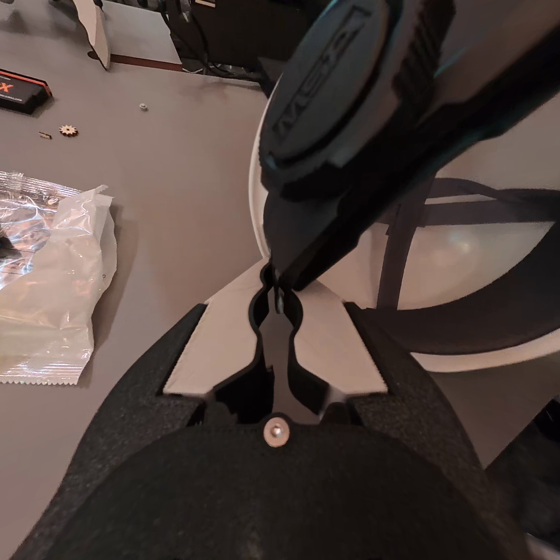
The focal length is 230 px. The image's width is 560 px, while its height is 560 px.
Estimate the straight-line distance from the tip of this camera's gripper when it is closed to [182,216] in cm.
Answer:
13.6

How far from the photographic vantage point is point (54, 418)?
14.3 centimetres

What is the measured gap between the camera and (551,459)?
286mm

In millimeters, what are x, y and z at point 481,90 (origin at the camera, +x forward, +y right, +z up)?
(43, 37, 35)

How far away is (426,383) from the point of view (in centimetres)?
6.6

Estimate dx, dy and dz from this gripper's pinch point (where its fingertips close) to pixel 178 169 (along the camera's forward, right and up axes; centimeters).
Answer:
(10.8, -11.2, 10.9)

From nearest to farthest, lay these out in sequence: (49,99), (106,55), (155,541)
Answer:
(155,541)
(49,99)
(106,55)

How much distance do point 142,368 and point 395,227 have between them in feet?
0.60

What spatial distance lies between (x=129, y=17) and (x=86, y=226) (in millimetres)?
439

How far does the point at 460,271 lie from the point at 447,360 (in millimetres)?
63

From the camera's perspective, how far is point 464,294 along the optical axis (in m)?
0.13

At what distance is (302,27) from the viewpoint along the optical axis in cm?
45.6

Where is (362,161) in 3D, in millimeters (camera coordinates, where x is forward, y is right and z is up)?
(53, 19, 27)

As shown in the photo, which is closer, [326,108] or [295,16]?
[326,108]

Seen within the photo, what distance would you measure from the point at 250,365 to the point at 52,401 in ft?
0.53

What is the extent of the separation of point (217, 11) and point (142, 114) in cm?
27.8

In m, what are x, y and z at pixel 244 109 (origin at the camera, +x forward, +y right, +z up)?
(0.350, -0.053, 0.254)

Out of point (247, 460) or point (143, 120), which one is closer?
point (247, 460)

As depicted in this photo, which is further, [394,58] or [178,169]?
[178,169]

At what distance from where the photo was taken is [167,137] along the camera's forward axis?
0.28m

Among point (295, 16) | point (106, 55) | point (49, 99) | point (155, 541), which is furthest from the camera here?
point (295, 16)

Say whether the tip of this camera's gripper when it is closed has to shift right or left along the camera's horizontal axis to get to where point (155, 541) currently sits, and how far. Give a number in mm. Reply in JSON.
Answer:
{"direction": "left", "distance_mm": 20}

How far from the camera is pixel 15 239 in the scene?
17.9cm

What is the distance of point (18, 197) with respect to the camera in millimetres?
191

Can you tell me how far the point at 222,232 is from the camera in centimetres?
24.0

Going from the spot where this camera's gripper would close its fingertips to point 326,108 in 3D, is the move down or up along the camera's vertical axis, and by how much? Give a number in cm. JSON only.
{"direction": "up", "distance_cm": 2.5}

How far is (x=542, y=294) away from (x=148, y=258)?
320 mm
